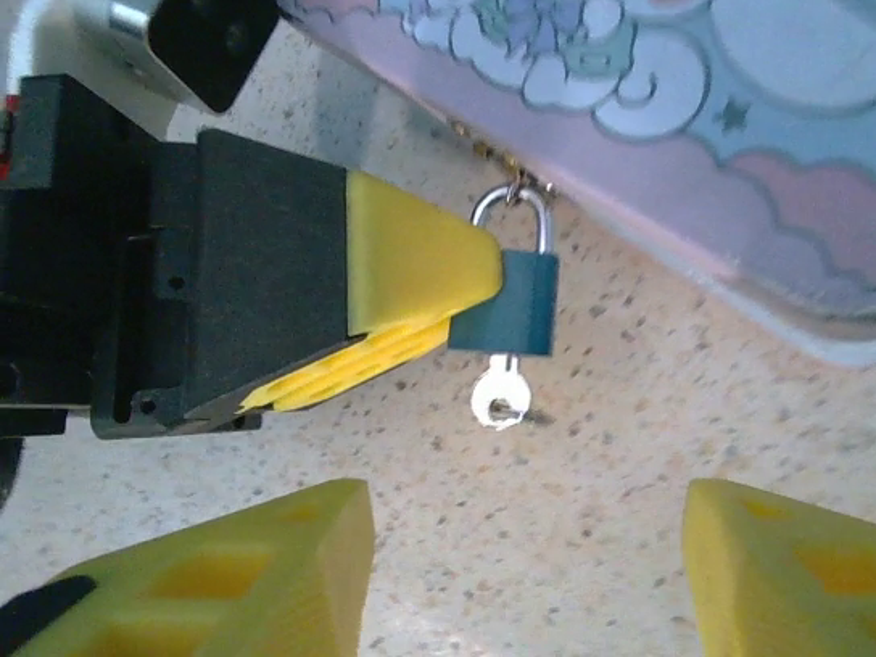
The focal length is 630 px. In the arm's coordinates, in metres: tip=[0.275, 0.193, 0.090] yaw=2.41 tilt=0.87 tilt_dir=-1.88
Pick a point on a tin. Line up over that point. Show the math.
Tin: pixel (725, 45)
Going straight down, the gripper lands at: (666, 498)
Gap right in the image: about 0.036 m
Gap up in the image: about 0.074 m
Image right, in the arm's axes = (cos(yaw), sin(yaw)) = (cos(2.41), sin(2.41)) = (-0.744, 0.668)
Image up, in the arm's axes = (-sin(yaw), cos(yaw)) = (-0.668, -0.744)
Move = gap right * image right + gap up * image up = 0.036 * (-0.744, 0.668) + 0.074 * (-0.668, -0.744) = (-0.076, -0.031) m
New position = tip + move = (0.275, 0.193) + (-0.076, -0.031) = (0.199, 0.162) m
Distance to move = sqrt((-0.076)^2 + (-0.031)^2) = 0.082 m
Lined up before the move (within 0.02 m)? 0.082 >= 0.02, so no
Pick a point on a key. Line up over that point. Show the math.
Key: pixel (496, 400)
Going straight down, the gripper lands at: (666, 498)
Gap right in the image: about -0.029 m
Gap up in the image: about 0.024 m
Image right, in the arm's axes = (cos(yaw), sin(yaw)) = (cos(2.41), sin(2.41)) = (-0.744, 0.668)
Image up, in the arm's axes = (-sin(yaw), cos(yaw)) = (-0.668, -0.744)
Move = gap right * image right + gap up * image up = -0.029 * (-0.744, 0.668) + 0.024 * (-0.668, -0.744) = (0.006, -0.037) m
New position = tip + move = (0.275, 0.193) + (0.006, -0.037) = (0.281, 0.156) m
Distance to move = sqrt(0.006^2 + (-0.037)^2) = 0.037 m
Lined up before the move (within 0.02 m)? 0.037 >= 0.02, so no
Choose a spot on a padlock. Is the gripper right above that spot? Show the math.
Padlock: pixel (516, 306)
Going straight down, the gripper lands at: (666, 498)
Gap right in the image: about -0.020 m
Gap up in the image: about 0.043 m
Image right, in the arm's axes = (cos(yaw), sin(yaw)) = (cos(2.41), sin(2.41)) = (-0.744, 0.668)
Image up, in the arm's axes = (-sin(yaw), cos(yaw)) = (-0.668, -0.744)
Move = gap right * image right + gap up * image up = -0.020 * (-0.744, 0.668) + 0.043 * (-0.668, -0.744) = (-0.014, -0.045) m
New position = tip + move = (0.275, 0.193) + (-0.014, -0.045) = (0.261, 0.148) m
Distance to move = sqrt((-0.014)^2 + (-0.045)^2) = 0.047 m
Lined up (within 0.02 m)? 0.047 >= 0.02, so no
